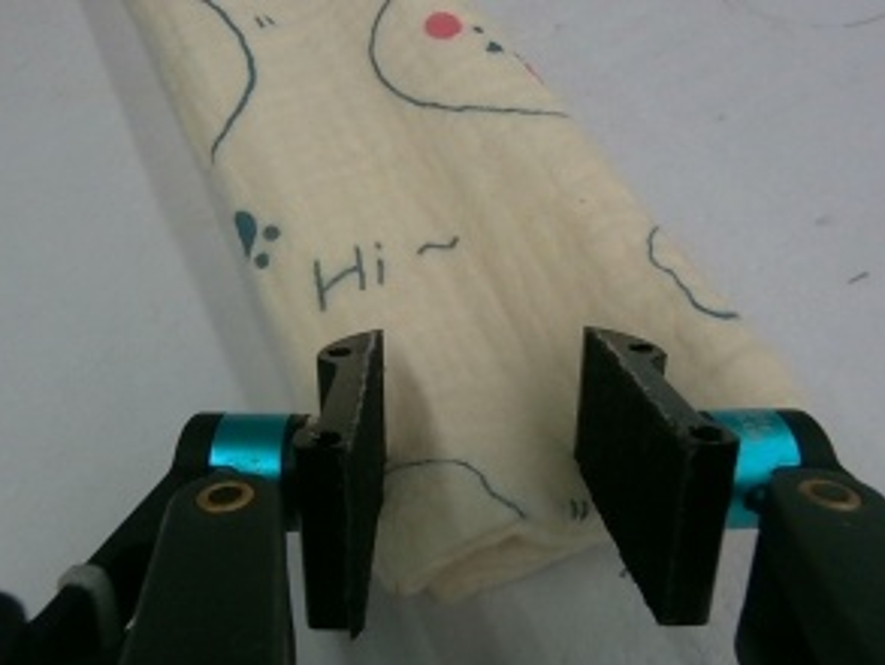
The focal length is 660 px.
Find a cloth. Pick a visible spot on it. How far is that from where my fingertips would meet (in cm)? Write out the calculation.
Where the fingertips would meet: pixel (467, 400), depth: about 11.2 cm
Cloth: pixel (442, 225), depth: about 13.7 cm
Forward = object depth - fingertip depth = 13.7 - 11.2 = 2.5 cm
Right of the fingertips: about -0.3 cm
Down from the fingertips: about -3.5 cm
Total distance = sqrt(forward^2 + right^2 + down^2) = sqrt(2.5^2 + (-0.3)^2 + (-3.5)^2) = 4.3 cm
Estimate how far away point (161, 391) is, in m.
0.13
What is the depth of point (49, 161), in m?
0.16
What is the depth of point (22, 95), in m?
0.17
